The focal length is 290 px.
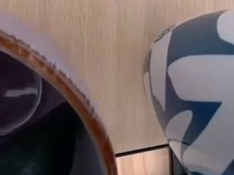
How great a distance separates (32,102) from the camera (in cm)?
16.2

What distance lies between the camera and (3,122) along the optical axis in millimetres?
163

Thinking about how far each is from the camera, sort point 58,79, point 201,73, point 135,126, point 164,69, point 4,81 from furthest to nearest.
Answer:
point 135,126, point 4,81, point 164,69, point 201,73, point 58,79

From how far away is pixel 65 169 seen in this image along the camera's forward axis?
93 millimetres

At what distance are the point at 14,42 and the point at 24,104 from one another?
0.331ft

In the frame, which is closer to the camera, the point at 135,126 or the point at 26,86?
the point at 26,86

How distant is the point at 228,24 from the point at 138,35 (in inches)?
2.83

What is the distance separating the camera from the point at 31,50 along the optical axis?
0.068 metres

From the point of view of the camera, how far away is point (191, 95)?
95 mm

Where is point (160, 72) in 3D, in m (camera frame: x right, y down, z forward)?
(0.018, -0.006, 0.122)

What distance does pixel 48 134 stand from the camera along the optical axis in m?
0.079

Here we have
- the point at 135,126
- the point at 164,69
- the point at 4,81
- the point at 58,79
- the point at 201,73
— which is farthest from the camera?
the point at 135,126

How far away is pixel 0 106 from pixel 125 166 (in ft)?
0.721

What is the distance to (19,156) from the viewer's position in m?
0.067

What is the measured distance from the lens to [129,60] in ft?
0.557

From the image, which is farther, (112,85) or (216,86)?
(112,85)

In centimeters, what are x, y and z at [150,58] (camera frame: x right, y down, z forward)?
(1.7, -1.5, 14.8)

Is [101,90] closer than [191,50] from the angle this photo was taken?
No

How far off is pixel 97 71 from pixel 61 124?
83 millimetres

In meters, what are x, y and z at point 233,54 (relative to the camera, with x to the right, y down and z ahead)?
(0.035, -0.010, 0.087)

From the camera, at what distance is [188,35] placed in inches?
4.54

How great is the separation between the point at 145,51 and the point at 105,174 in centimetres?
10.0
